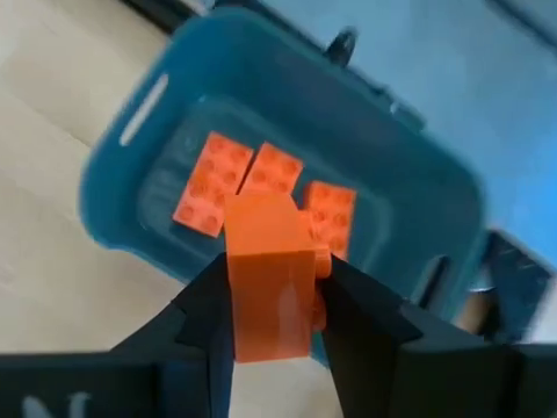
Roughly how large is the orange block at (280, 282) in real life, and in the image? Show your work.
Physical span ≈ 4.8 cm
Endpoints: (273, 191), (287, 358)
Span in pixels = sqrt((287 - 273)^2 + (358 - 191)^2) = 168 px
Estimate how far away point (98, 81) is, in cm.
27.1
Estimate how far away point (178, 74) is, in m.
0.223
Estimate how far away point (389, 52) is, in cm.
32.1
